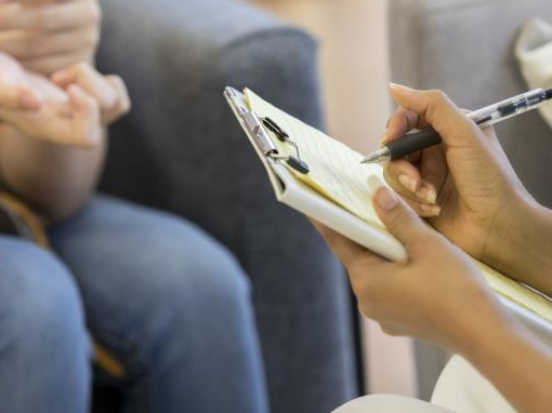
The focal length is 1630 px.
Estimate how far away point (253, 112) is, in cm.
111.6
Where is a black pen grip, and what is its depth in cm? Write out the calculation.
Pixel: (414, 143)
Endpoints: (390, 151), (438, 134)
Size in the image = √((438 − 390)² + (151 − 134)²) = 51 px
Real size ≈ 3.7 cm
Depth = focal length × real size ÷ size in the image = 1630 × 3.7 ÷ 51 = 118.3 cm
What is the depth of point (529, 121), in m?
1.33
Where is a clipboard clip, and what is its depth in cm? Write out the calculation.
Pixel: (270, 145)
Endpoints: (244, 115), (309, 172)
Size in the image = √((309 − 244)² + (172 − 115)²) = 86 px
Real size ≈ 5.8 cm
Depth = focal length × real size ÷ size in the image = 1630 × 5.8 ÷ 86 = 109.9 cm
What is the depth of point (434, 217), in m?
1.18
